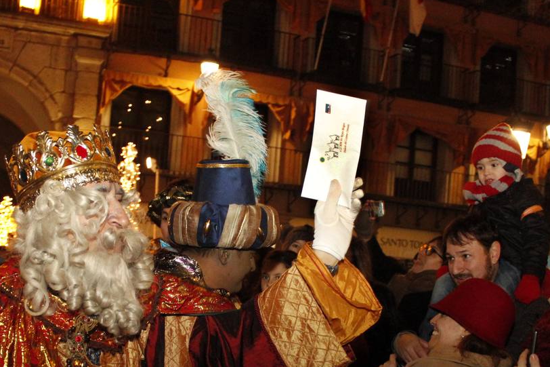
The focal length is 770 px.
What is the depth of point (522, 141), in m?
5.426
